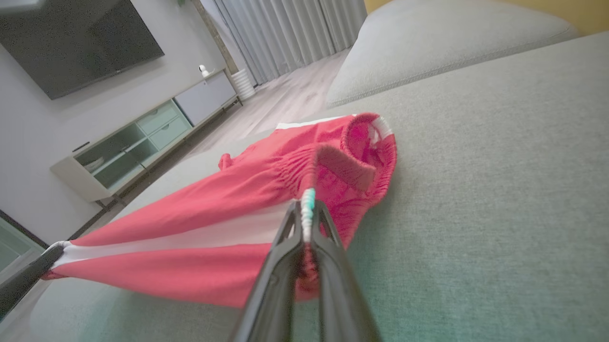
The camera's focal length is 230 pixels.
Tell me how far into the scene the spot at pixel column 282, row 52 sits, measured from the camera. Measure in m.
3.57
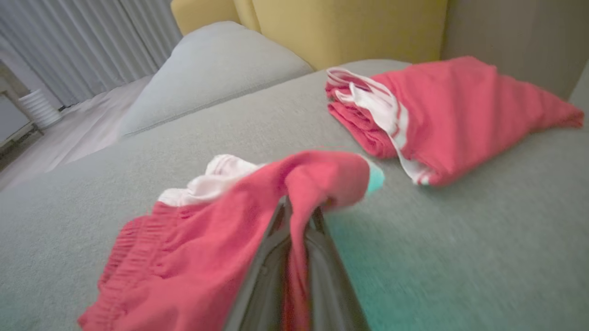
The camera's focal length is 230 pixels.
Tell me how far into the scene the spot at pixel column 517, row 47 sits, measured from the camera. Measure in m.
0.43
